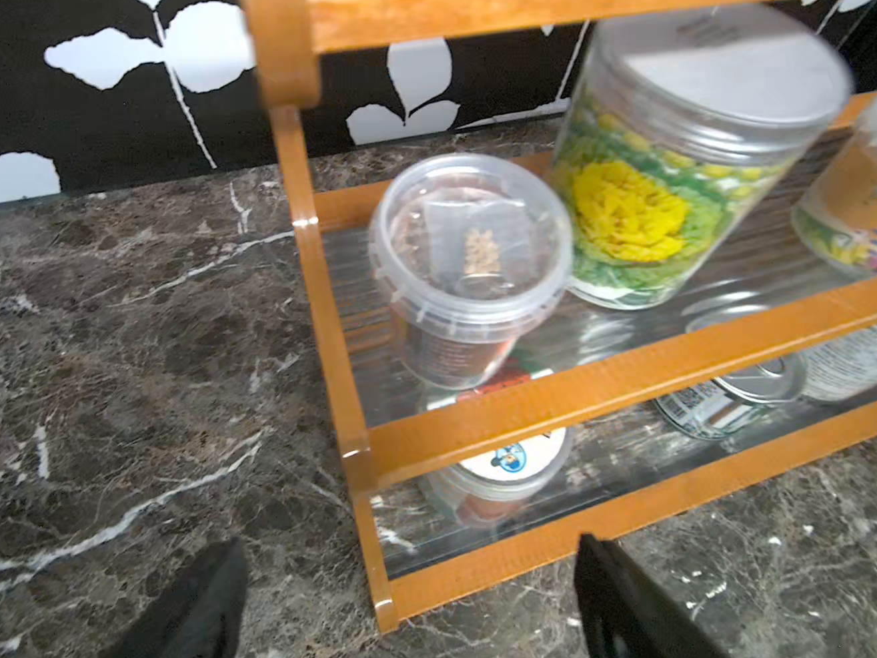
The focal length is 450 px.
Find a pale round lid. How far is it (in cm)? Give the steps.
Location: (739, 60)
Opposite edges: (602, 35), (850, 80)
Span in pixels = √((850 − 602)² + (80 − 35)²) = 252 px
Actual span ≈ 8.1 cm
Distance = focal length × actual span ÷ span in pixels = 450 × 8.1 ÷ 252 = 14.5 cm
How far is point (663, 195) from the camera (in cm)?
16.2
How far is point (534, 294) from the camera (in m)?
0.139
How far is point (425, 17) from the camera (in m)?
0.084
